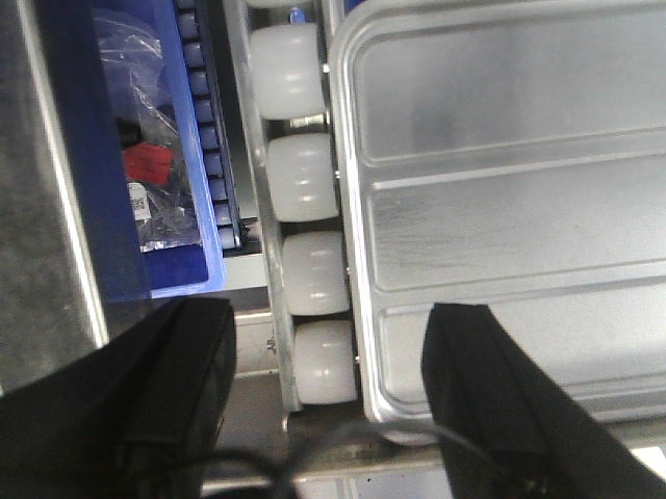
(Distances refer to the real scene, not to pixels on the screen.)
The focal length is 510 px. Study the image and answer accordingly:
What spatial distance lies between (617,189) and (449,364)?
4.67 inches

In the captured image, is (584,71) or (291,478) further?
(291,478)

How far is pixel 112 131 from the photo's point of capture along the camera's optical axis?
0.565ft

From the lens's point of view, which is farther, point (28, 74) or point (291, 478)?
point (291, 478)

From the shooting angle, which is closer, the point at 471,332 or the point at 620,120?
the point at 471,332

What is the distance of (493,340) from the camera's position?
94 millimetres

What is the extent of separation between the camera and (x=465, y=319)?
100 millimetres

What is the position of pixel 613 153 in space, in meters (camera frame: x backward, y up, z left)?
(-0.164, 0.023, -0.093)

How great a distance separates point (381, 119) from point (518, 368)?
9.7 centimetres

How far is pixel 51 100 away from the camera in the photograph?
0.456ft

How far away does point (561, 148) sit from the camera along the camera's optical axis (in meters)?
0.161

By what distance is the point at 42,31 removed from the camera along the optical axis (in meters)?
0.136

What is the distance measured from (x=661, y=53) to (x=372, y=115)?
86 mm

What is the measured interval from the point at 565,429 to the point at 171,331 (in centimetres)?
6.6

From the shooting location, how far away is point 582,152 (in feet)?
0.534

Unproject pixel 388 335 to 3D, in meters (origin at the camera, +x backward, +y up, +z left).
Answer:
(-0.187, -0.040, -0.025)

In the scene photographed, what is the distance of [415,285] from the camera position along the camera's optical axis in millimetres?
184

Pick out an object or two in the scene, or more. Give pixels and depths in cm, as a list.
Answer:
- tray (498, 187): 17.0 cm
